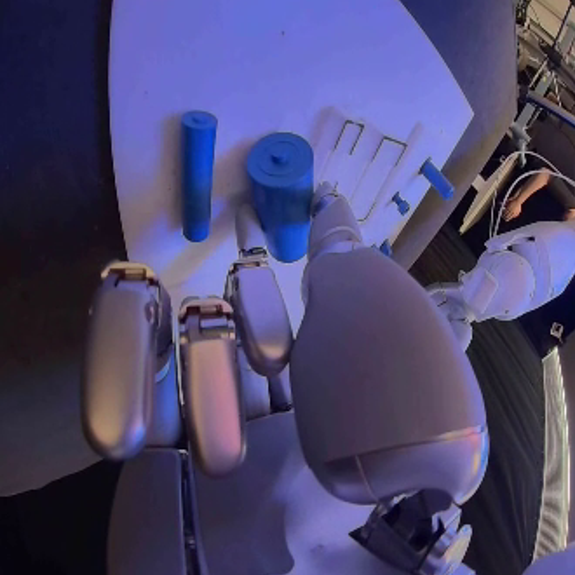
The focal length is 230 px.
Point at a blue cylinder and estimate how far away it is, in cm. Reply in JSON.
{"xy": [199, 126], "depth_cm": 7.6}
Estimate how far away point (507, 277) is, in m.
0.28
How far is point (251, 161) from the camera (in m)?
0.11
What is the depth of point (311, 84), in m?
0.11
